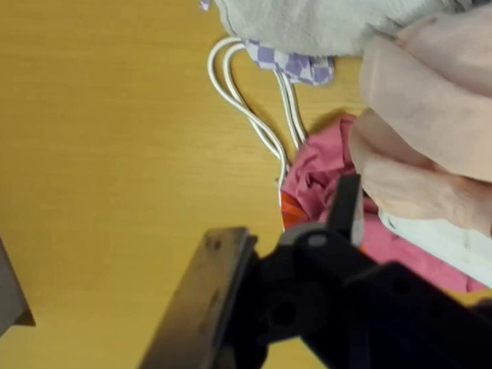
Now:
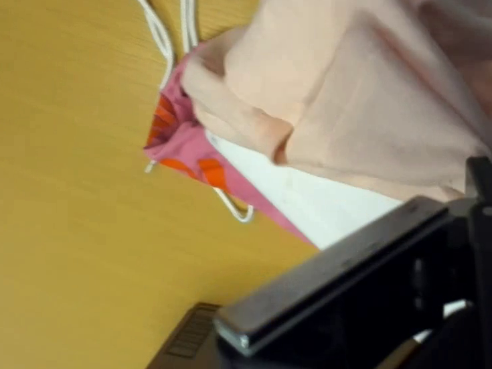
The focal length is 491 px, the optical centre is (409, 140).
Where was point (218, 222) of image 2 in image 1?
hidden
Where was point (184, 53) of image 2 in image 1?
[294, 149]
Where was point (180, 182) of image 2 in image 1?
hidden
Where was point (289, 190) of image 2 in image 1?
[467, 250]
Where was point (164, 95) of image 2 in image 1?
[285, 191]
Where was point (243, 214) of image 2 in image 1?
hidden
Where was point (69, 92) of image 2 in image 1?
[188, 213]
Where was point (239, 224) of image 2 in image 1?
hidden
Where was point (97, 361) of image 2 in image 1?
out of view
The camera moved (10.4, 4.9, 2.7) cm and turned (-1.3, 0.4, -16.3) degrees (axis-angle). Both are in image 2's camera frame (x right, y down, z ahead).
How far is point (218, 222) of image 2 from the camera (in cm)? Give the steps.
In image 1: hidden, so can't triangulate
Depth ~ 59.7 cm
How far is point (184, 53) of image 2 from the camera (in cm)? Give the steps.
In image 1: (294, 149)
Lens distortion: small
With the camera's turn undone = (294, 149) rotated by (1.3, -0.4, 16.3) degrees = (294, 105)
Shift in x = 294 - 184 = 110 px
Pixels from centre = 294 - 409 = -115 px
Depth = (focal length * move right - pixels from centre * move ahead) / shift = (491 * 10.4 - (-115) * 2.7) / 110 = (5106.4 - (-310.5)) / 110 = 5416.9 / 110 = 49.2 cm
